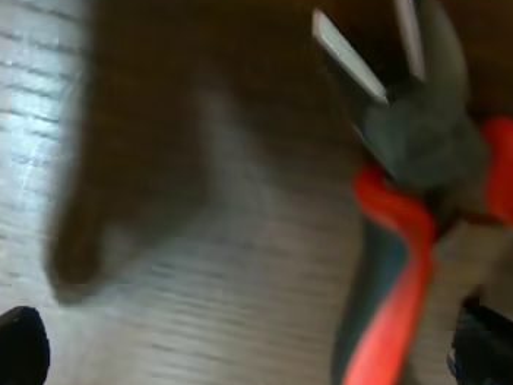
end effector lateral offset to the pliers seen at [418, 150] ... Right: 2.4 cm
